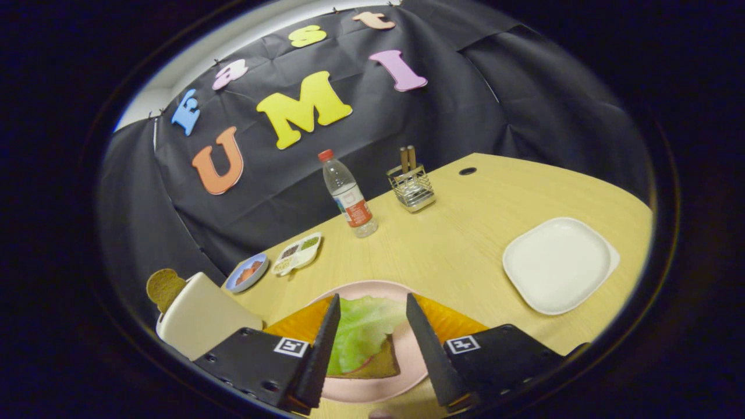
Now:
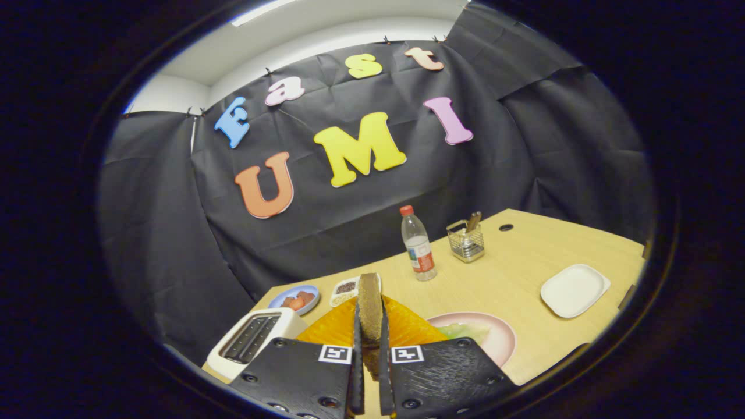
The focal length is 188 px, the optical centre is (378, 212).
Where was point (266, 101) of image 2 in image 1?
[214, 86]
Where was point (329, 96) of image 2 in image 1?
[271, 68]
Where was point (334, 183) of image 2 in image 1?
[279, 145]
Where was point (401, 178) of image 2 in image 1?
[348, 130]
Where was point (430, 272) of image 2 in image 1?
[368, 226]
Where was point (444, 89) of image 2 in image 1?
[395, 44]
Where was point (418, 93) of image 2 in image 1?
[364, 50]
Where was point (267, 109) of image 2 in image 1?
[215, 93]
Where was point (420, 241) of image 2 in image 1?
[345, 189]
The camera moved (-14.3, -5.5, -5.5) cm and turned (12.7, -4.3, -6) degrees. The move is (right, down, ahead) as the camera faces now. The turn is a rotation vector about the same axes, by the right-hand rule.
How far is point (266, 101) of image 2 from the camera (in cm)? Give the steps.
Same point in image 1: (214, 86)
Lens distortion: too large to triangulate
Estimated depth ≈ 71.0 cm
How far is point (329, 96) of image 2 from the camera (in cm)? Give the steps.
Same point in image 1: (271, 68)
Lens distortion: too large to triangulate
Estimated depth ≈ 74.7 cm
